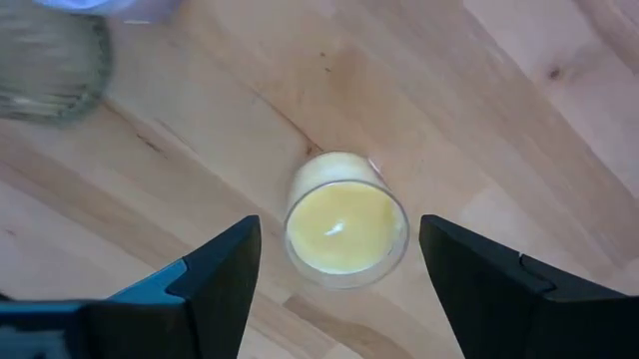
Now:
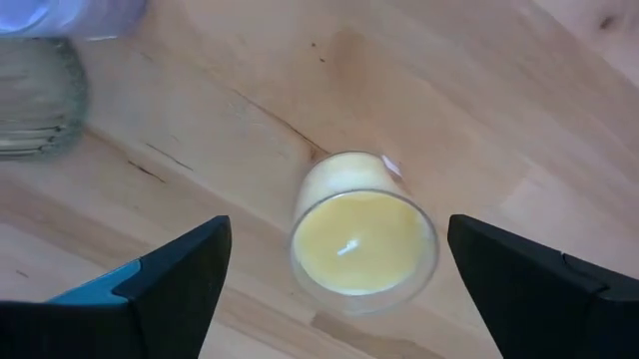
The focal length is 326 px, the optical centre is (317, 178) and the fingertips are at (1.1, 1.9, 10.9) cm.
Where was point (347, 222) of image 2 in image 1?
[335, 208]
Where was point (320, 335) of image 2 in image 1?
[291, 316]
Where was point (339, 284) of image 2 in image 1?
[320, 262]
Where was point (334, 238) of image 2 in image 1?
[322, 221]
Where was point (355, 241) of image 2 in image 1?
[340, 226]
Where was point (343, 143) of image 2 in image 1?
[336, 143]
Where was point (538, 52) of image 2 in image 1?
[502, 89]
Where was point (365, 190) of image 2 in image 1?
[356, 182]
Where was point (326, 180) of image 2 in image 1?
[321, 171]
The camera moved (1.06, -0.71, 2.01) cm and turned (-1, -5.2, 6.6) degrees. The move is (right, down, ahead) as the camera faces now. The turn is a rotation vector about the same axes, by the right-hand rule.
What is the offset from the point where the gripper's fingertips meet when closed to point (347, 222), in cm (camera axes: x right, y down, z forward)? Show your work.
Match in image 1: (335, 208)
Lens distortion: small
With the camera's turn undone = (335, 208) rotated by (1, 5.2, -6.6) degrees = (368, 199)
Disparity in y = 199 - 222 = -23 px
Pixels from centre = 199 - 178 = 21 px
Depth = (focal length × move down - pixels from centre × move ahead) / disparity = (326 × (-0.71) - 21 × 2.01) / (-23) = (-231.46 - 42.21) / (-23) = -273.67 / (-23) = 11.9 cm
Right of the camera = (x - centre x) × depth / focal length = (347 - 317) × 11.9 / 326 = 1.1 cm
Down from the camera = (y - centre y) × depth / focal length = (222 - 178) × 11.9 / 326 = 1.6 cm
Offset = (right, down, depth) - fingertips = (1.1, 1.6, 11.9) - (1.1, 1.9, 10.9) = (0.0, -0.3, 1.0) cm
Between the fingers? maybe
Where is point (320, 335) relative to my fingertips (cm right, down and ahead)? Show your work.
Match in image 1: (291, 316)
Lens distortion: small
With the camera's turn undone = (291, 316) rotated by (1, 5.2, -6.6) degrees = (336, 310)
Disparity in y = 310 - 335 = -25 px
Pixels from centre = 310 - 178 = 132 px
Depth = (focal length × move down - pixels from centre × move ahead) / disparity = (326 × (-0.71) - 132 × 2.01) / (-25) = (-231.46 - 265.32) / (-25) = -496.78 / (-25) = 19.9 cm
Right of the camera = (x - centre x) × depth / focal length = (320 - 317) × 19.9 / 326 = 0.2 cm
Down from the camera = (y - centre y) × depth / focal length = (335 - 178) × 19.9 / 326 = 9.6 cm
Offset = (right, down, depth) - fingertips = (0.2, 9.6, 19.9) - (1.1, 1.9, 10.9) = (-0.9, 7.7, 9.0) cm
Between the fingers? no
